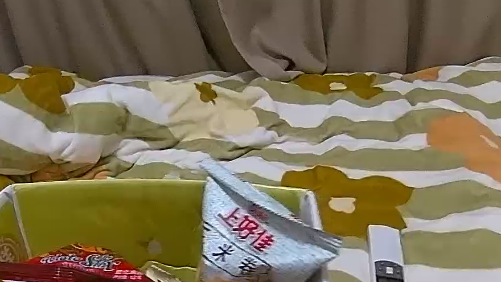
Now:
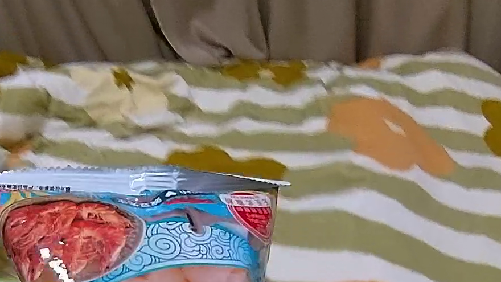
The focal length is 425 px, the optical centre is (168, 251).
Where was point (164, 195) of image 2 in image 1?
moved
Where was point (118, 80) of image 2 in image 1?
[203, 94]
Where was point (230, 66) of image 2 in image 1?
[298, 78]
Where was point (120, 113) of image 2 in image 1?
[208, 130]
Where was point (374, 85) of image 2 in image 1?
[452, 98]
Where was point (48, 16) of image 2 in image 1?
[82, 26]
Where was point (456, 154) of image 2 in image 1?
out of view
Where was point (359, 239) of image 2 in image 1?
out of view
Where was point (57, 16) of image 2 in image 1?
[92, 26]
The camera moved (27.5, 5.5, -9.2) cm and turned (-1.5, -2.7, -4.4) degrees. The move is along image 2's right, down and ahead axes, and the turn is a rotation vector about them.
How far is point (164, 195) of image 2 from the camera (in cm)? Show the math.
Match in image 1: it moved, so can't triangulate
Estimated depth ≈ 12.1 cm
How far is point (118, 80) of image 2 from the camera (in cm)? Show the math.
Match in image 1: (203, 94)
Lens distortion: too large to triangulate
Estimated depth ≈ 99.8 cm
